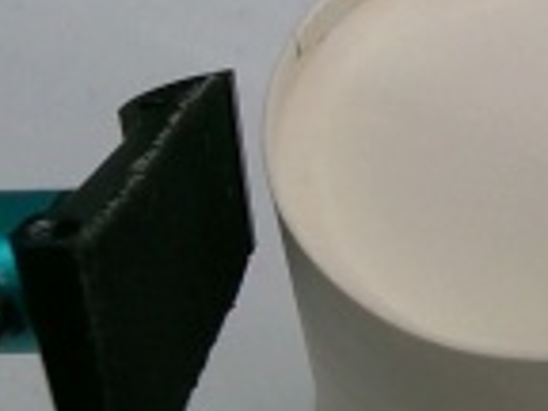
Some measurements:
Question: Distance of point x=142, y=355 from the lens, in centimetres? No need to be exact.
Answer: 9

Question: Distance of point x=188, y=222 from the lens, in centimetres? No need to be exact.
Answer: 9

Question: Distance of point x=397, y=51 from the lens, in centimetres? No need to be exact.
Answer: 10

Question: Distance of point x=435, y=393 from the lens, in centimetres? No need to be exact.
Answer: 8

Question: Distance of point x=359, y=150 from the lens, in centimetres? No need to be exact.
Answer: 9

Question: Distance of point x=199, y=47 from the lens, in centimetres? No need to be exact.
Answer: 34

